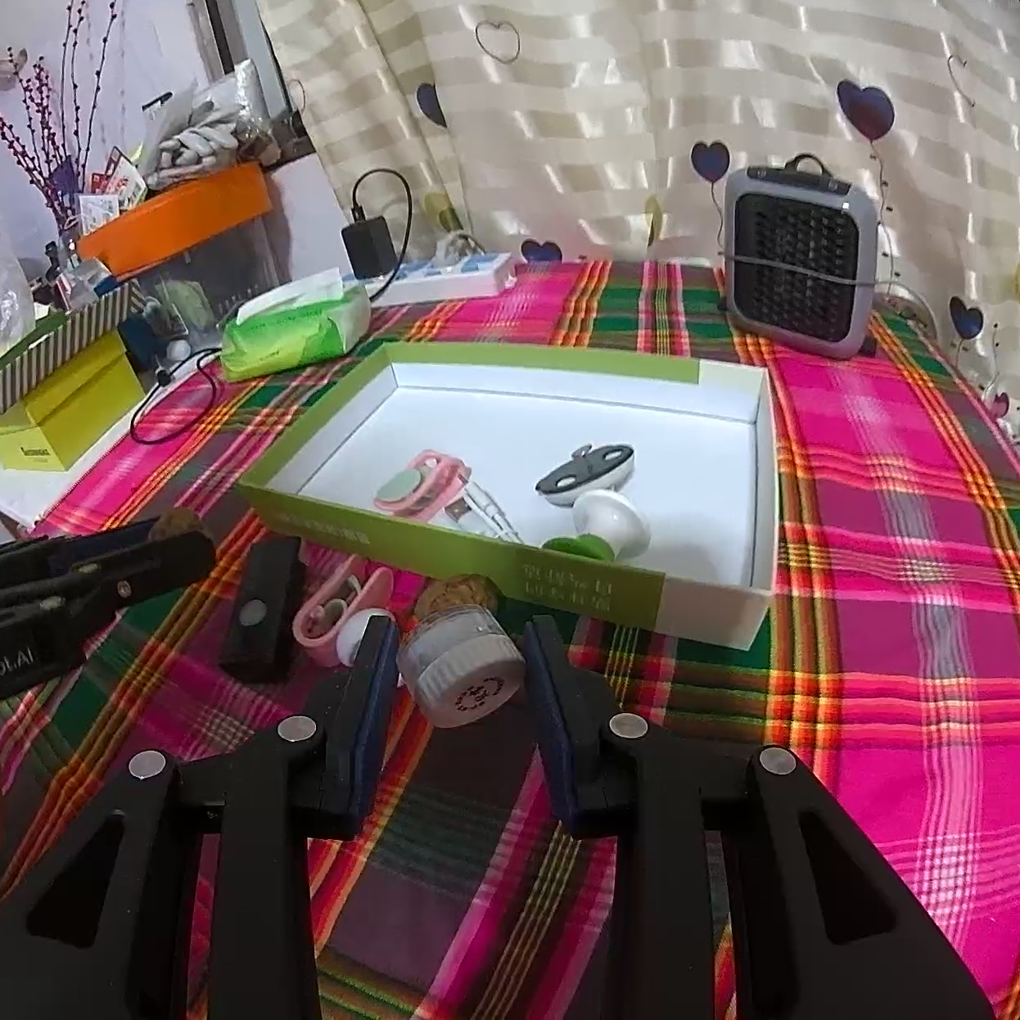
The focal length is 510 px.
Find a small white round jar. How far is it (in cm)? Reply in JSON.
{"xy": [462, 666], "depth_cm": 10.4}
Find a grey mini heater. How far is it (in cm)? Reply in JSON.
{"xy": [798, 264], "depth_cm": 25.9}
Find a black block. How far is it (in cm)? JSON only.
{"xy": [259, 611], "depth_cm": 19.2}
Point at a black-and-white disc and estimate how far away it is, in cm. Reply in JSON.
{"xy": [585, 468], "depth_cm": 21.8}
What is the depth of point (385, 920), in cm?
11.5
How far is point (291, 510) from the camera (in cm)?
23.1
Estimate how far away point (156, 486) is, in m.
0.34
